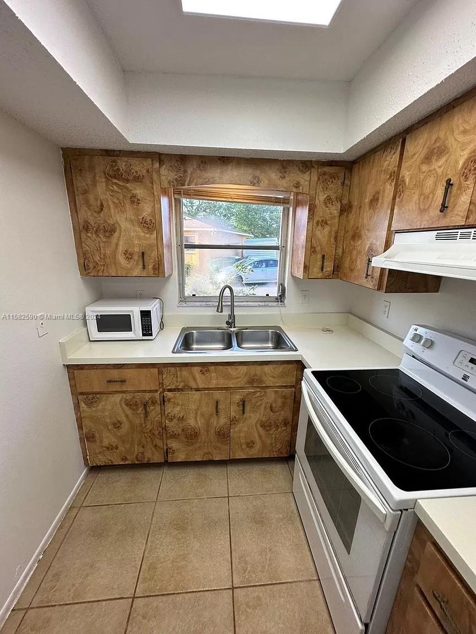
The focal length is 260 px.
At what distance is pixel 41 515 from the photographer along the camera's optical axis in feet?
4.53

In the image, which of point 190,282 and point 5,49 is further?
point 190,282

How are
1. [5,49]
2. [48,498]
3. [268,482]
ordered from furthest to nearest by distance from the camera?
[268,482] → [48,498] → [5,49]

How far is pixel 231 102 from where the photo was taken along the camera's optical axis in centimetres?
149

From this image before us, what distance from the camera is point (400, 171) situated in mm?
1328

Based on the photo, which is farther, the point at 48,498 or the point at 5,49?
the point at 48,498

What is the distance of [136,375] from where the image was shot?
1.68 meters

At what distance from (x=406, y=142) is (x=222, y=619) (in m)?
2.39

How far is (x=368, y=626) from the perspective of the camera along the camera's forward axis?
2.95ft

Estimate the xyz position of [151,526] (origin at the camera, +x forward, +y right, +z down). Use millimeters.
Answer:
(1526, -507, 1232)

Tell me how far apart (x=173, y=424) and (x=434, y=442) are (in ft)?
4.78

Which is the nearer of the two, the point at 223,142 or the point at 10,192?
the point at 10,192

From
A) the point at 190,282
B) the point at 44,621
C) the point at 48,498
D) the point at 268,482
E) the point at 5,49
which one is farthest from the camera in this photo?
the point at 190,282

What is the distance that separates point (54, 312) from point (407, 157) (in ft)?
6.80

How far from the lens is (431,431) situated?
1.04 m

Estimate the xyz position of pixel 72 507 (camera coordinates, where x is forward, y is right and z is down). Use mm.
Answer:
(1630, -1039, 1194)

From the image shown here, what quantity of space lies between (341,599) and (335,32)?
2.42m

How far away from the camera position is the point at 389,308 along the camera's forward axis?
1858 millimetres

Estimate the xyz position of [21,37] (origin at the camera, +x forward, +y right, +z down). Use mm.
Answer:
(764, -638, -824)

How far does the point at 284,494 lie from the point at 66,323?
1.80 meters

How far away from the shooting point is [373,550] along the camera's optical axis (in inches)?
33.2

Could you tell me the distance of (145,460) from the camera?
6.03ft

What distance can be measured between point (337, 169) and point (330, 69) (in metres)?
0.53
